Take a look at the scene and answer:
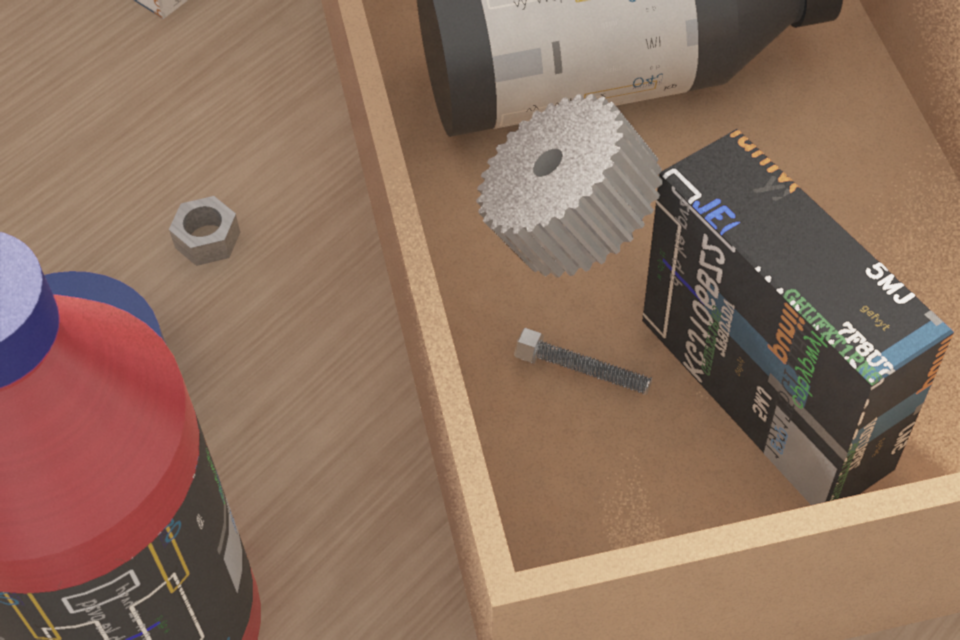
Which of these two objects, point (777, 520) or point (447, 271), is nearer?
point (777, 520)

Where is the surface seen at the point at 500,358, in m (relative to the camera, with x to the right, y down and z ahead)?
(0.006, 0.012, 0.453)

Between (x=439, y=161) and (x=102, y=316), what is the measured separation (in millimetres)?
203

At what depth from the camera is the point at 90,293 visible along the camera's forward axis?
451 mm

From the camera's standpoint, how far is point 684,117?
0.508 metres

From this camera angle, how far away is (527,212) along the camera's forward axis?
0.390 meters

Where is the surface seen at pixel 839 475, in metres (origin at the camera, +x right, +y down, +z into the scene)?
(0.098, 0.042, 0.397)

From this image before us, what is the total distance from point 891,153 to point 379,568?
0.226m

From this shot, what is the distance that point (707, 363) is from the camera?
433 millimetres

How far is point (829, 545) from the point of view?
1.131ft

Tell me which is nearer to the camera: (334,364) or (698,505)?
(698,505)

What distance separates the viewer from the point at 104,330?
309mm

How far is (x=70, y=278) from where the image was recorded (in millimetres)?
455

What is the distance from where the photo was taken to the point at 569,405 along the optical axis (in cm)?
44.3

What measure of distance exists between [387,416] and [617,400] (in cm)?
7.0

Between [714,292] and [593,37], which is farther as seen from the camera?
[593,37]

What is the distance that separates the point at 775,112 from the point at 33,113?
26.3cm

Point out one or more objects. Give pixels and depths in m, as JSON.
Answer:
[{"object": "bolt", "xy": [578, 362], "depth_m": 0.444}, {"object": "box", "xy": [788, 320], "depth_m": 0.379}]
